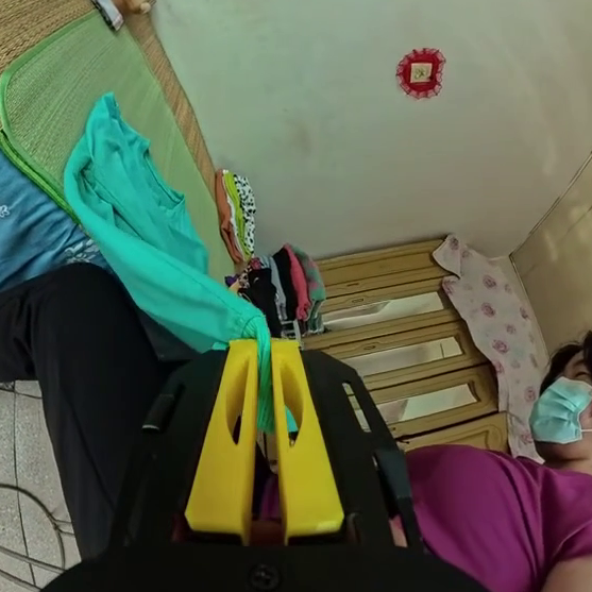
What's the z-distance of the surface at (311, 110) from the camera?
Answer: 1.438 meters
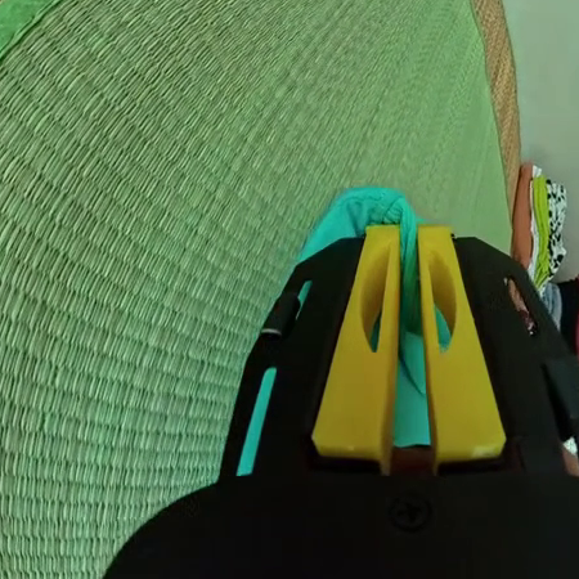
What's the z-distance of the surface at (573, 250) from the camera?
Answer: 1.416 meters
